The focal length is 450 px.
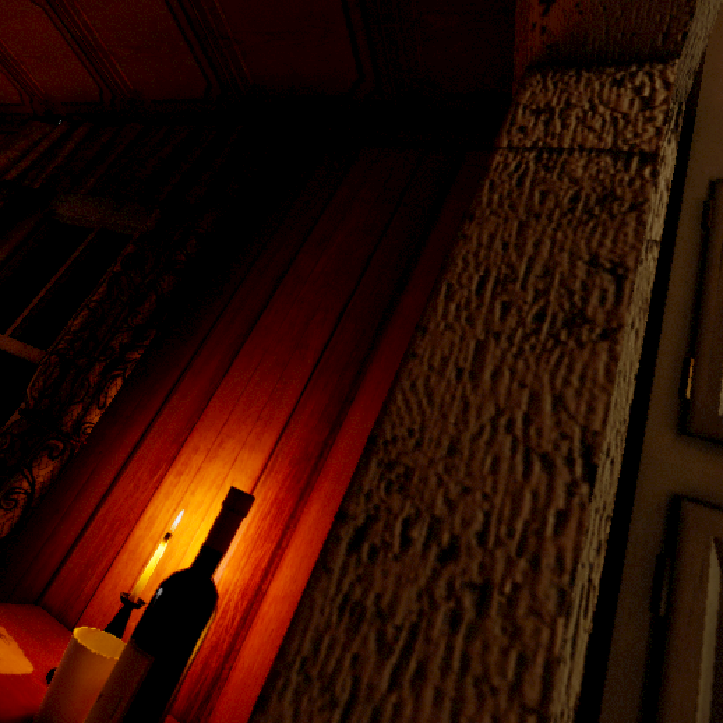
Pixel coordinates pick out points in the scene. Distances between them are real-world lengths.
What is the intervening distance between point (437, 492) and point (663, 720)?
32cm

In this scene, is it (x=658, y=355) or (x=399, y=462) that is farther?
(x=658, y=355)

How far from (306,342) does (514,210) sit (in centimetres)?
93

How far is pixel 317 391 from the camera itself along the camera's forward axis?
1.36 meters

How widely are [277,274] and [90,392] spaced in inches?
29.1

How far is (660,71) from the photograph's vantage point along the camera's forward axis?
693mm

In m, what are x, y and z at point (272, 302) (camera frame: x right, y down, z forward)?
(-0.32, -0.22, 1.58)

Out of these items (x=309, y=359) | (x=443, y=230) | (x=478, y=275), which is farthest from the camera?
(x=443, y=230)

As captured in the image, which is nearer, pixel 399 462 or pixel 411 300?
pixel 399 462

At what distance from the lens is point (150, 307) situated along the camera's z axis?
149 centimetres

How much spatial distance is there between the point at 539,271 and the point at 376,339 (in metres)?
0.85

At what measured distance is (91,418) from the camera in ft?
4.46

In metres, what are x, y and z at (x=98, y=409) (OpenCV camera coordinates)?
(-0.82, 0.15, 1.37)

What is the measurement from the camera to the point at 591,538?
54cm

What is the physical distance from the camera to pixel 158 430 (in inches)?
56.1

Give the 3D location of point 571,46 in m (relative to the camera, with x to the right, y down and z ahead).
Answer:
(0.34, -0.52, 0.73)

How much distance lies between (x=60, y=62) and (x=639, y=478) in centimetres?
328

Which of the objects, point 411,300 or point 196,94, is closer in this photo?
point 411,300

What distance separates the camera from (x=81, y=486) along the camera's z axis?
54.6 inches

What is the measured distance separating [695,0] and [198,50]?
2.03m

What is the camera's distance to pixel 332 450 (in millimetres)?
1250

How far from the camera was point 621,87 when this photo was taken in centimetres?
70

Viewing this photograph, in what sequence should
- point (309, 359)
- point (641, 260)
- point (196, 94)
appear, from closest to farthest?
1. point (641, 260)
2. point (309, 359)
3. point (196, 94)
